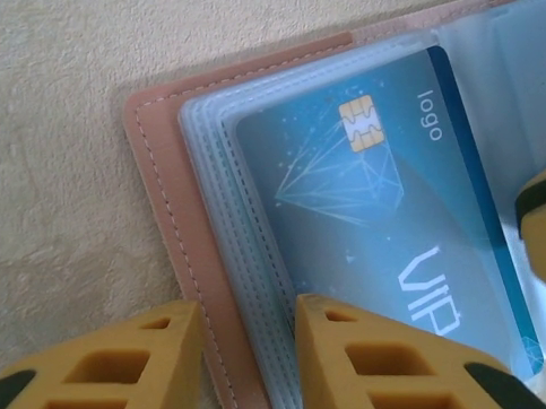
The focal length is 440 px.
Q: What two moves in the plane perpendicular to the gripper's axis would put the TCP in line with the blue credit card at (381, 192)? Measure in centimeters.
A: 3.0 cm right, 2.1 cm up.
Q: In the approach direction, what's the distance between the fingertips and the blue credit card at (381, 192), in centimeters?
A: 1.6 cm.
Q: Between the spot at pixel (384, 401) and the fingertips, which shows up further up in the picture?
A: The fingertips.
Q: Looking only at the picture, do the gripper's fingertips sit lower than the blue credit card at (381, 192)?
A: Yes.
